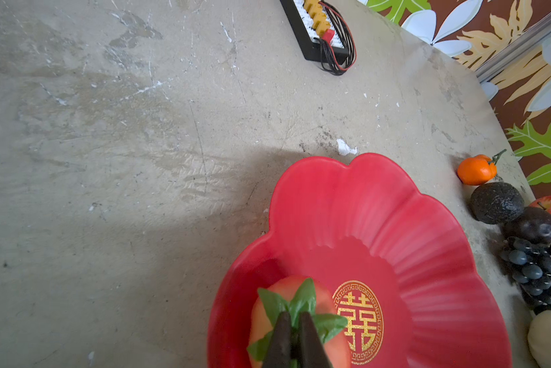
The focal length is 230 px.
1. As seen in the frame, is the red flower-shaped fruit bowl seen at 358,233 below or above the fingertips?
The red flower-shaped fruit bowl seen at 358,233 appears above the fingertips in the frame.
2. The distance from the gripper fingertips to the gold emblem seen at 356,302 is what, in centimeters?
Around 12.5 cm to the gold emblem seen at 356,302.
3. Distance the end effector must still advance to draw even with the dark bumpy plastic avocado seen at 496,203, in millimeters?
Roughly 208 mm ahead of the tips.
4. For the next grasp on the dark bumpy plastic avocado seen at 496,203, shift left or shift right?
That's right.
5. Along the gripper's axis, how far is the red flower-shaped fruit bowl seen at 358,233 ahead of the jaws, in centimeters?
Estimated 12.4 cm.
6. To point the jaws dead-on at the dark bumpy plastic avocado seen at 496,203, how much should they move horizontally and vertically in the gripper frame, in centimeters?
To center the dark bumpy plastic avocado seen at 496,203 on the tool axis, the gripper moves 28.1 cm to the right and 5.6 cm down.
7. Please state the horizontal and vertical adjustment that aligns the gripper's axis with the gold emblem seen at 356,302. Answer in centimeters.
The alignment correction needed for the gold emblem seen at 356,302 in the gripper's frame is 5.7 cm to the right and 7.9 cm down.
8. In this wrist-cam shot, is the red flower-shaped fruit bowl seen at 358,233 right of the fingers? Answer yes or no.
Yes
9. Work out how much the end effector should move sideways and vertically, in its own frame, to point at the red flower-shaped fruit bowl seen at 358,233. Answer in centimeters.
The sideways and vertical offset from the gripper's axis to the red flower-shaped fruit bowl seen at 358,233 is 6.7 cm to the right and 4.2 cm down.
